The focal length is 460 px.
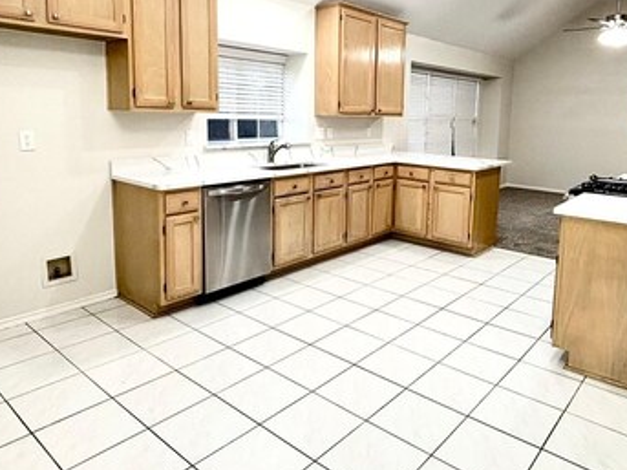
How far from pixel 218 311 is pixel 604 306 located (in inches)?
94.3

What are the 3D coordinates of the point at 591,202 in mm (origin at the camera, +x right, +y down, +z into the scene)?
(1706, -212, 2659)

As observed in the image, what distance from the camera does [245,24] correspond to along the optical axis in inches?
150

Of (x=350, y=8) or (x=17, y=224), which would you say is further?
(x=350, y=8)

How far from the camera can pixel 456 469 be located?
1.90 m

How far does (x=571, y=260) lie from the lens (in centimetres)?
245

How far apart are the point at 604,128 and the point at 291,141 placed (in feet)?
18.7

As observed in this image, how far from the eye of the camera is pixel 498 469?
1.89 meters

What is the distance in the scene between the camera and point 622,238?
2250 millimetres

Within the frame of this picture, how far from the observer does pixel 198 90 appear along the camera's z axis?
3328 mm

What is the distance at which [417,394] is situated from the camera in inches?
92.9

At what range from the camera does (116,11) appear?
282 centimetres

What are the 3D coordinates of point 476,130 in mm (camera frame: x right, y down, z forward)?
(2951, -1900, 7822)

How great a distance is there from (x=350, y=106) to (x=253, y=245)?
5.96 ft

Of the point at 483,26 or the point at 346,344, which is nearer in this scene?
the point at 346,344

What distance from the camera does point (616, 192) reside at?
3210mm

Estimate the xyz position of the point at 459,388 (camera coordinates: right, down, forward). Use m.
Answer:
(0.76, 0.75, 2.40)

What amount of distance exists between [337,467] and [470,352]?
1.17 m

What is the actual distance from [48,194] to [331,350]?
207 centimetres

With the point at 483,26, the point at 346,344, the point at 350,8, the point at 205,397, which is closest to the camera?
the point at 205,397

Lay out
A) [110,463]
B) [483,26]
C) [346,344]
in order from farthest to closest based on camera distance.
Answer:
[483,26], [346,344], [110,463]

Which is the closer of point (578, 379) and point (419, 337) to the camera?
point (578, 379)

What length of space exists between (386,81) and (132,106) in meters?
2.77
